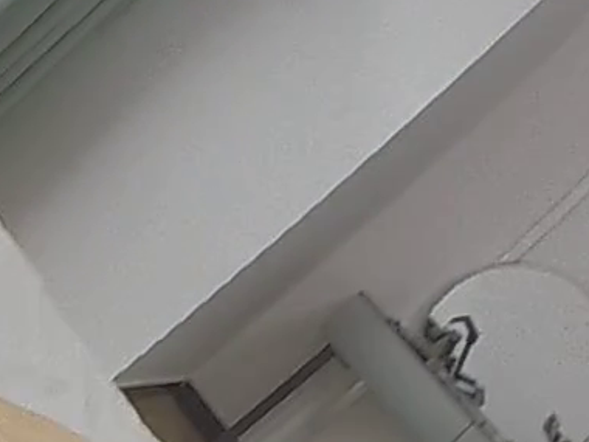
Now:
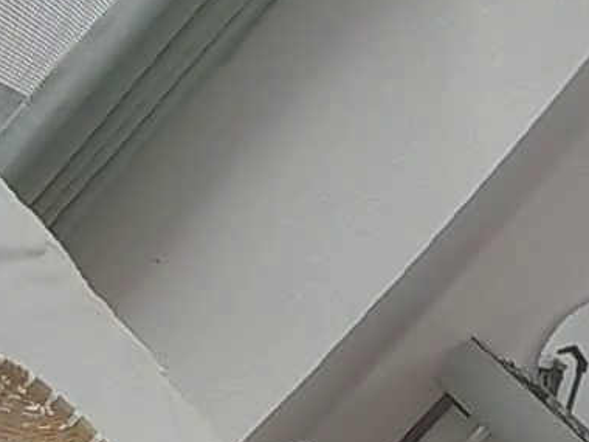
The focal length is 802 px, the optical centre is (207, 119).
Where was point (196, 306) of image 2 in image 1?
[88, 232]
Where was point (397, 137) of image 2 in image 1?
[309, 87]
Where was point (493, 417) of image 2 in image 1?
[374, 374]
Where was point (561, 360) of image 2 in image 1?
[452, 329]
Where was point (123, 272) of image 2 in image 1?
[19, 190]
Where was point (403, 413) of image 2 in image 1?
[286, 360]
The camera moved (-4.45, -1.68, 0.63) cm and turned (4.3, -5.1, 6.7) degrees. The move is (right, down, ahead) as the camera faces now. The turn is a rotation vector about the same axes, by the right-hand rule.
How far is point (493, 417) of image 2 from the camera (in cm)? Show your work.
Same point in image 1: (374, 374)
Lens distortion: too large to triangulate
Depth by eye: about 209.4 cm
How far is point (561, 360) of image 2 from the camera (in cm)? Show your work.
Same point in image 1: (452, 329)
Lens distortion: too large to triangulate
Depth by eye: about 237.7 cm
